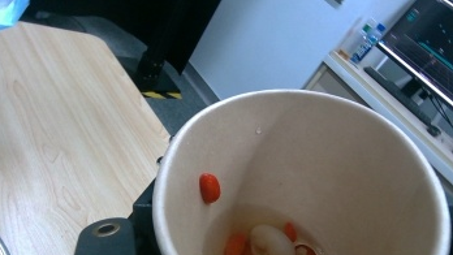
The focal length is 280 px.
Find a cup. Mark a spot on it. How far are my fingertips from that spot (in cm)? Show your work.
Where the fingertips would meet: at (281, 176), depth ≈ 11.2 cm
Cup: at (310, 194), depth ≈ 12.6 cm
Forward = object depth - fingertip depth = 12.6 - 11.2 = 1.4 cm
Right of the fingertips ≈ 1.4 cm
Down from the fingertips ≈ 0.9 cm
Total distance = sqrt(forward^2 + right^2 + down^2) = sqrt(1.4^2 + 1.4^2 + 0.9^2) = 2.2 cm
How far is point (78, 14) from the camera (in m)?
1.505
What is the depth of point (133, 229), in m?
0.070
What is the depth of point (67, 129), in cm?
39.1
